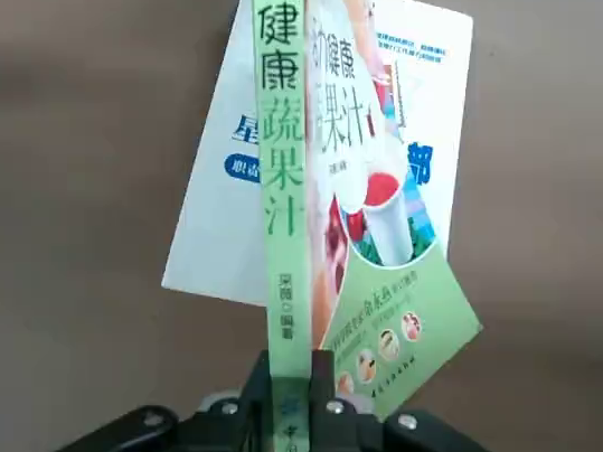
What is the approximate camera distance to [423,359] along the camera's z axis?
11.13 inches

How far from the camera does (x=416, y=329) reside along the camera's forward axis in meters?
0.267

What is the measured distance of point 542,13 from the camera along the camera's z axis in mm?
404

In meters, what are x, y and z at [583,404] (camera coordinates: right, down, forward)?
(0.213, 0.135, 0.314)

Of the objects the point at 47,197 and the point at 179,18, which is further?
the point at 179,18

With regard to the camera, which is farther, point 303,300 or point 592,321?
point 592,321

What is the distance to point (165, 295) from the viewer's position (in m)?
0.293

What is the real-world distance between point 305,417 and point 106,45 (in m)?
0.314

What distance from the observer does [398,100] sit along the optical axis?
302 millimetres

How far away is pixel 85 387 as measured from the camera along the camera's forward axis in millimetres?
273

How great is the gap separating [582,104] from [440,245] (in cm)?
23.0

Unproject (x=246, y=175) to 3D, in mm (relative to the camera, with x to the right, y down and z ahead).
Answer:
(-34, -32, 277)

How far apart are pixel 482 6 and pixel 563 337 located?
0.301m

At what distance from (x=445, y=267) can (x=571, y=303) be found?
5.14 inches

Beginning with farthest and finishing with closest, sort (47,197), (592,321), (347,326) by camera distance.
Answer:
1. (592,321)
2. (47,197)
3. (347,326)

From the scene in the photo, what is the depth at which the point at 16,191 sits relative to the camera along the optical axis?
29.6 cm

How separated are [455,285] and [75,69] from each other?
0.315 m

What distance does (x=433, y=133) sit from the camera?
11.77 inches

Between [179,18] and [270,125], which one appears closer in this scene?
[270,125]

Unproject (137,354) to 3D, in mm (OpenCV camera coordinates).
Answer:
(-106, 83, 282)

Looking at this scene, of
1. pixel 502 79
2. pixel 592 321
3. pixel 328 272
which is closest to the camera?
pixel 328 272

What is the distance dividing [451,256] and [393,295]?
112 millimetres

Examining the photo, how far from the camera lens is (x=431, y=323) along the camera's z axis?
281 mm
